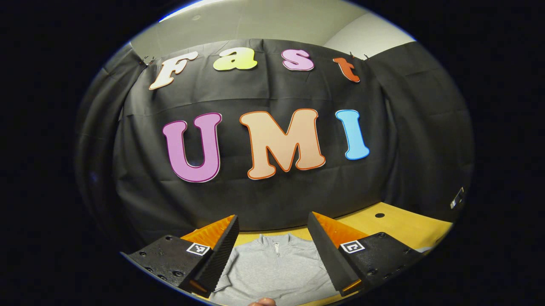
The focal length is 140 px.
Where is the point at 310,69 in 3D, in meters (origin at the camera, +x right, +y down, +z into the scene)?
(0.214, -0.552, 0.598)

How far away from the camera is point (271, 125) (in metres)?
0.541

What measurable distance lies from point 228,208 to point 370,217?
712 mm

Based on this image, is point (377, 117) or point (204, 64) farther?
point (377, 117)

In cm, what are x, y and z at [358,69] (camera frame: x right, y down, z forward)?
(62.5, -71.1, 64.2)

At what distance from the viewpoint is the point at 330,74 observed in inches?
24.04

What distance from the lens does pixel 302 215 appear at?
0.572m

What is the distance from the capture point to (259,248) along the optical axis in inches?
15.87

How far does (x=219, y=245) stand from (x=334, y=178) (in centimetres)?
59.8

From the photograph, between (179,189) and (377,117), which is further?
(377,117)

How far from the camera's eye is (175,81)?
1.554 ft

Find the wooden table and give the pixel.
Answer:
(396, 225)

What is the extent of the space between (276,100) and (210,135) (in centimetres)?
33.0

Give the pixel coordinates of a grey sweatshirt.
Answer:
[272, 267]

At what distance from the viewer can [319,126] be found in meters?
0.581

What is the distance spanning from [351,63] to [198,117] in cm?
107.4

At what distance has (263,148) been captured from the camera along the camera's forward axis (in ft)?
1.755

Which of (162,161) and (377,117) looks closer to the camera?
(162,161)

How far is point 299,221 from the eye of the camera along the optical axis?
575 millimetres
